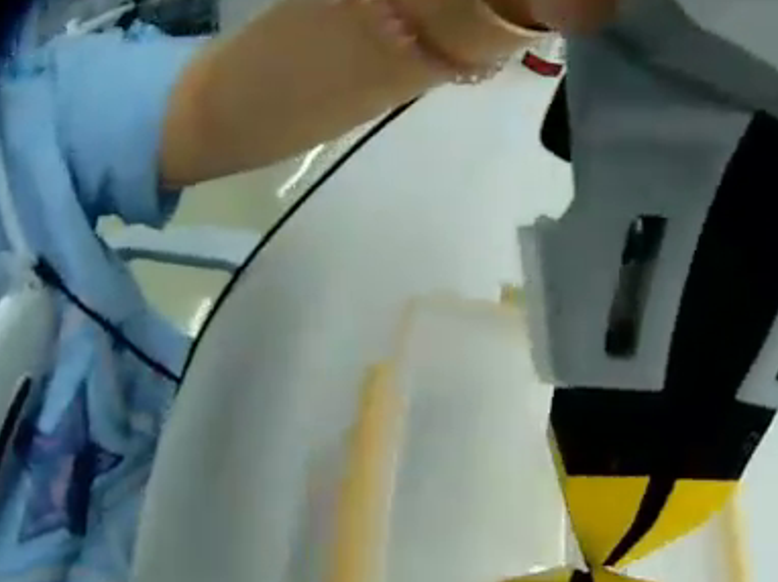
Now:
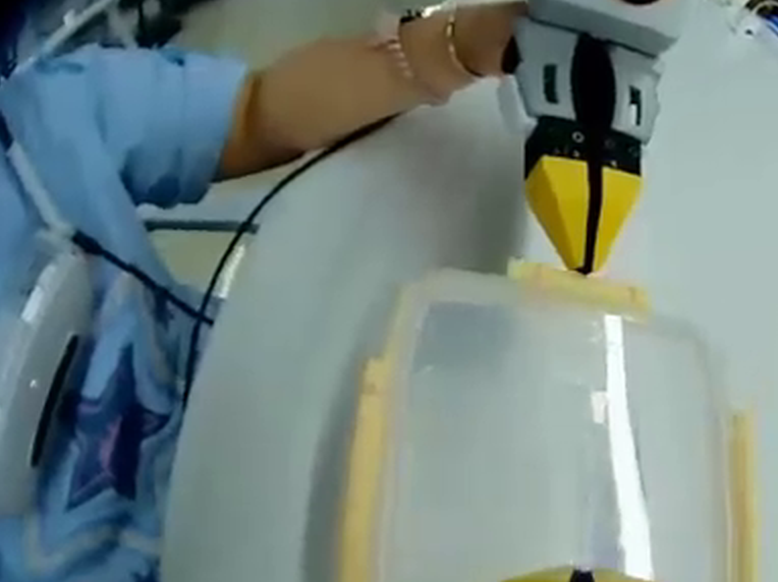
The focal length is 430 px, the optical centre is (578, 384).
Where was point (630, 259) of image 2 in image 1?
hidden
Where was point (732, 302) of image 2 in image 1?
hidden
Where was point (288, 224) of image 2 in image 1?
[279, 257]
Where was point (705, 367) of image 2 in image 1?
hidden
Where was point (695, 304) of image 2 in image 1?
hidden
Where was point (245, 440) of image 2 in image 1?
[228, 460]
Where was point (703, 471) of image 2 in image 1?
hidden
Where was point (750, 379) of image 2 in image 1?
hidden
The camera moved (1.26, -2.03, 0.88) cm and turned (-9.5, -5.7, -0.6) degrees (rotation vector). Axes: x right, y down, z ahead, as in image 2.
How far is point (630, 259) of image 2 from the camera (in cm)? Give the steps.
Same point in image 1: hidden, so can't triangulate
Depth by eye ≈ 28.9 cm
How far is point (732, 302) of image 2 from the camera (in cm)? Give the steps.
Same point in image 1: hidden, so can't triangulate
Depth by eye ≈ 30.8 cm
